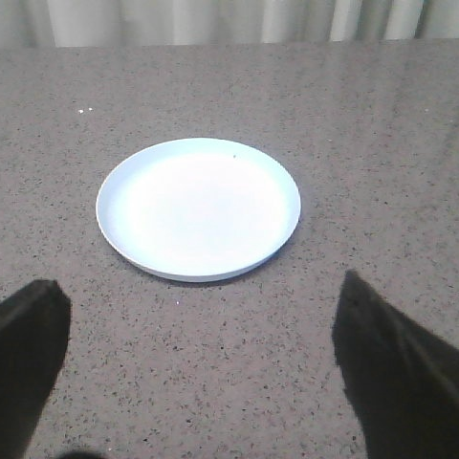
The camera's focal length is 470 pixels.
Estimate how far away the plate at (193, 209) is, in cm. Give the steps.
True size ≈ 17.9 cm
Edges: (97, 209), (299, 209)
Apparent size = 299 - 97 = 202 px
Depth = focal length × true size / apparent size = 470 × 17.9 / 202 = 41.6 cm
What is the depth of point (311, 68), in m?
0.643
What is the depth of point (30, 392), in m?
0.091
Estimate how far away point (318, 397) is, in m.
0.307
